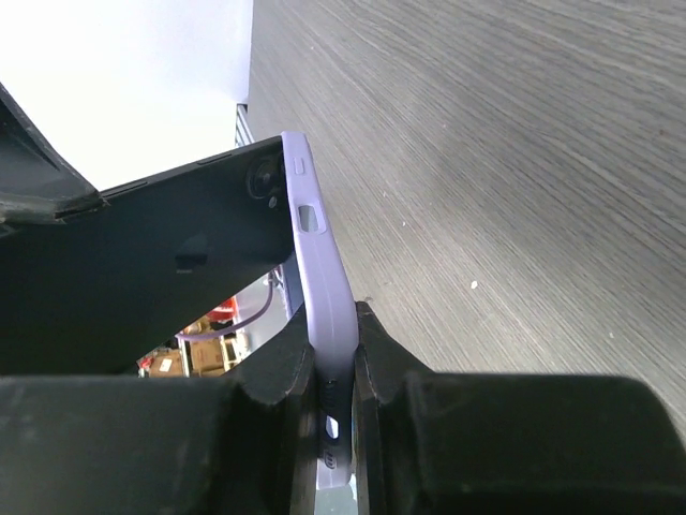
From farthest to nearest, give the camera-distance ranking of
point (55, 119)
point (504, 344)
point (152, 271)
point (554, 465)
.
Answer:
1. point (55, 119)
2. point (504, 344)
3. point (152, 271)
4. point (554, 465)

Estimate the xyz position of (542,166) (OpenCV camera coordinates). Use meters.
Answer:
(0.090, -0.041, 0.190)

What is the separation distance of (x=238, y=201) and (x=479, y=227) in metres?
0.135

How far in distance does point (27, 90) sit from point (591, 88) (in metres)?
0.788

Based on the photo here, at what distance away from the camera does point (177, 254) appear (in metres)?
0.157

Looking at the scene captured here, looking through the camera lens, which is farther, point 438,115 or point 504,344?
point 438,115

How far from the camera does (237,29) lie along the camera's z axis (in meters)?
0.698

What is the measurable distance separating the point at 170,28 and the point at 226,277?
65.2cm

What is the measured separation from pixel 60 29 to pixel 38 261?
679 millimetres

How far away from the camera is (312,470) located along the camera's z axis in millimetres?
92

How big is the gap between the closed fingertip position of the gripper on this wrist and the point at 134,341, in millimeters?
80

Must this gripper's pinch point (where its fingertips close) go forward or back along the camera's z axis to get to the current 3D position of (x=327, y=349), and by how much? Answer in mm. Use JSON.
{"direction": "back", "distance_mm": 55}

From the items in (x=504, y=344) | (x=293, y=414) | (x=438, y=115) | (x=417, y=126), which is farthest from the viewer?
(x=417, y=126)

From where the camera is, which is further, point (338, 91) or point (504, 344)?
point (338, 91)

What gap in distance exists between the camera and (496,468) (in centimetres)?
2.9

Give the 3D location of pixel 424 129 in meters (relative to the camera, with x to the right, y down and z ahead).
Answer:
(0.052, -0.082, 0.269)

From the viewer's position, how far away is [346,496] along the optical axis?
18.41 inches

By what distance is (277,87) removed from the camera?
554 millimetres

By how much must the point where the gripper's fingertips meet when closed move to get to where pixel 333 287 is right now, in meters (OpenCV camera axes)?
(0.000, -0.011, -0.044)

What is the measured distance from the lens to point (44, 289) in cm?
12.8

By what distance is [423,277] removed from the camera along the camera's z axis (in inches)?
11.34

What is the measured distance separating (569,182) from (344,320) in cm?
13.5

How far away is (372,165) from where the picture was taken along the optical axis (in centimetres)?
33.8

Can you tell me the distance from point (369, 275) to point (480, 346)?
14.0 cm

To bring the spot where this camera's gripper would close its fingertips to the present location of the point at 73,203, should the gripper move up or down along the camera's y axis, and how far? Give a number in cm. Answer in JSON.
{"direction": "up", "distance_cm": 3.3}

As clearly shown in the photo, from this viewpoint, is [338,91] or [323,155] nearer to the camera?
[338,91]

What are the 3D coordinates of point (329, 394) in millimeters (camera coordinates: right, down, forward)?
(-4, 32, 99)
